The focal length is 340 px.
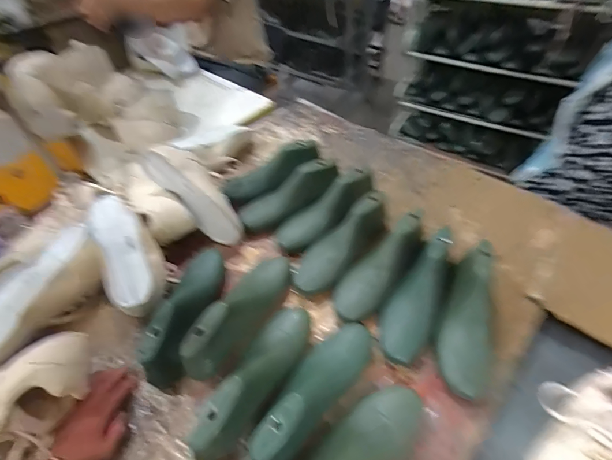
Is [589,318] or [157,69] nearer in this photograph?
[589,318]

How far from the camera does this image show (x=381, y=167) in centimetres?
84.9

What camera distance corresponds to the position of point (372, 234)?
26.20 inches

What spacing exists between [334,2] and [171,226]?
155.9 centimetres

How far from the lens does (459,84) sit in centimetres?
128.8

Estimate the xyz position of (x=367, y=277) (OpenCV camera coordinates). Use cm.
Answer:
(11.0, 8.4, 60.5)

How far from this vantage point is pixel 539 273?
2.038 ft

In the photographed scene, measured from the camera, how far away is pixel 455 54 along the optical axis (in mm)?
1272

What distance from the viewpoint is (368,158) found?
0.866 meters

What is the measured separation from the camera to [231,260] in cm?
67.3

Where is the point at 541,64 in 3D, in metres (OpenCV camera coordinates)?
(0.757, -0.532, 1.087)

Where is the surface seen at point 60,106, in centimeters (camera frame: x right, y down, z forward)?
(-65.6, -33.1, 90.2)

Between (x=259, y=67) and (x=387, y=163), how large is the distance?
100.0cm

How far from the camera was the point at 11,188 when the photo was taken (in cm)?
77.9

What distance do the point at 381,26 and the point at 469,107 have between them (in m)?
0.902

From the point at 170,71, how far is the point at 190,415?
1.110 m

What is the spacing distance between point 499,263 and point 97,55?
998 millimetres

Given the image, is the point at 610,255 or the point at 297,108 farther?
the point at 297,108

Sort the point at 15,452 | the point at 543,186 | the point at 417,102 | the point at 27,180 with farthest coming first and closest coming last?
1. the point at 417,102
2. the point at 543,186
3. the point at 27,180
4. the point at 15,452

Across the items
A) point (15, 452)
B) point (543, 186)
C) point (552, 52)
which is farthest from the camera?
point (552, 52)

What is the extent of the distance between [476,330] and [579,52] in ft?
3.316

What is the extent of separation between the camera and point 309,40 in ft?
5.879

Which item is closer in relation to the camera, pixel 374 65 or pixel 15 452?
pixel 15 452
